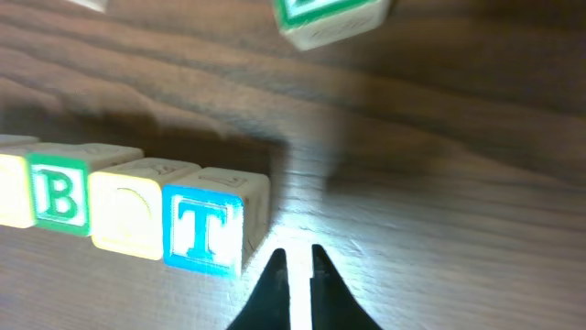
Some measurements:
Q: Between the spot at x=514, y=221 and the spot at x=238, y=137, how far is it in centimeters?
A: 10.8 cm or so.
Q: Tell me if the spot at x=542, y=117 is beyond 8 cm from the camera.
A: yes
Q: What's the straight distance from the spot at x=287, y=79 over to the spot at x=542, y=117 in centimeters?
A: Looks like 8.9 cm.
